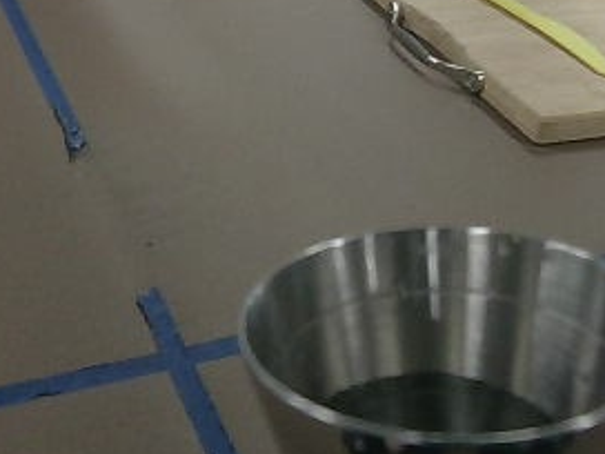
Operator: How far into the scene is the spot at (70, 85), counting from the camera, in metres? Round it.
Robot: 0.56 m.
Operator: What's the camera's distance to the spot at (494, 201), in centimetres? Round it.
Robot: 50 cm.
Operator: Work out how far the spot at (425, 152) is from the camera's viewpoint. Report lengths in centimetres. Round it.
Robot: 53 cm.
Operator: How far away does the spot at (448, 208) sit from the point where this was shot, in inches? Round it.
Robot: 19 in.
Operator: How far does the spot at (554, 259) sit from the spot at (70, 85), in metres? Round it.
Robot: 0.40 m.
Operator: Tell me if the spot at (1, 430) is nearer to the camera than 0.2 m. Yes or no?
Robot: No.
